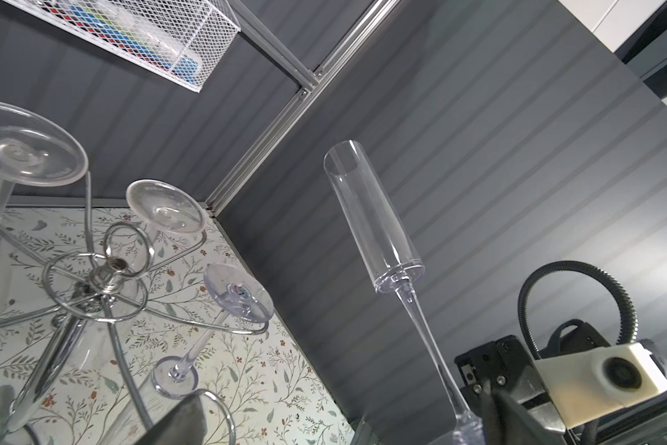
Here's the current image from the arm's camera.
What's the depth of the stem at pixel <405, 290> in this frame? A rough figure will do. 236mm or so.
Side of the stem at pixel <405, 290> with respect to the end effector: left or right? I'd say right.
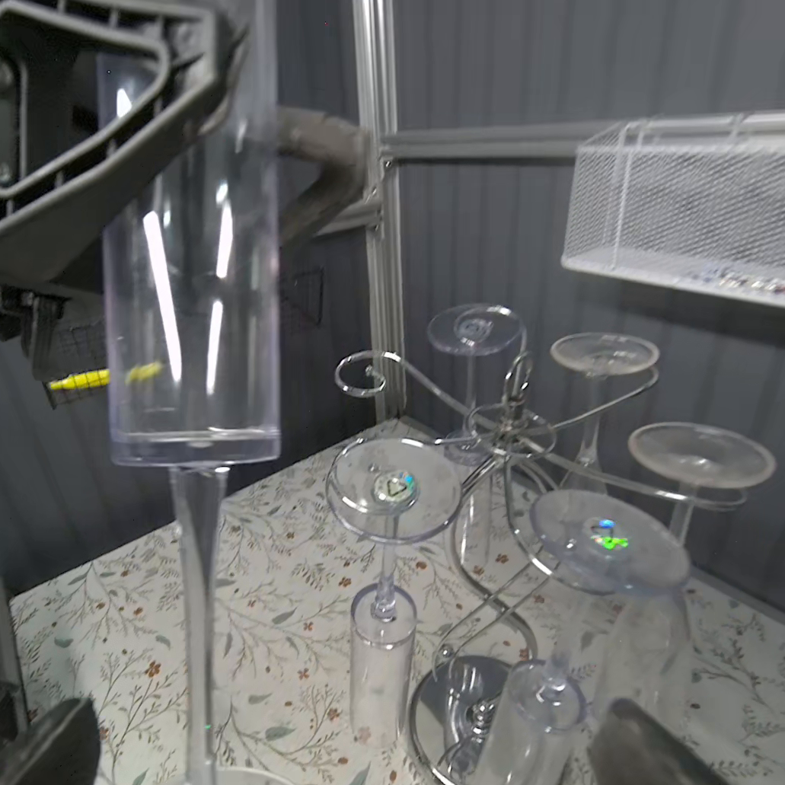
What's the depth of the stem at pixel <203, 477> in this frame? A rough figure will do. 130mm or so.
Side of the stem at pixel <203, 477> with respect to the end effector: left or right? I'd say left.
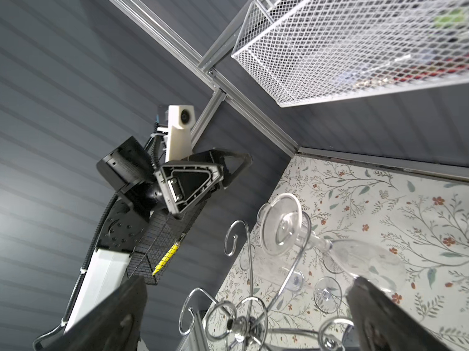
What's the depth of the rack at pixel <334, 59> in this frame? A rough figure will do. 219mm or so.
Side of the rack at pixel <334, 59> with respect to the end effector: left or right? I'd say right.
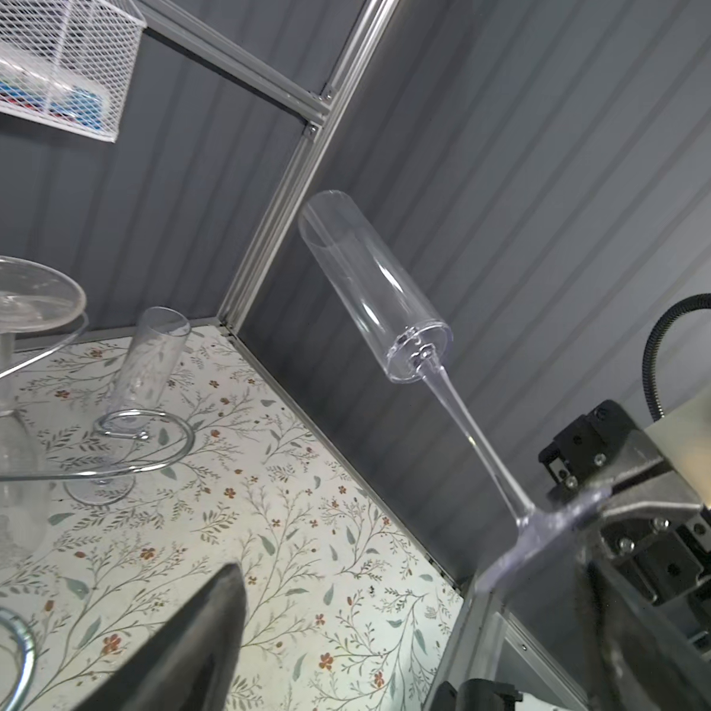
What's the depth of the stem at pixel <432, 371> in this frame? A rough figure will do. 218mm or so.
Side of the stem at pixel <432, 371> with respect to the end effector: left or right? I'd say right.
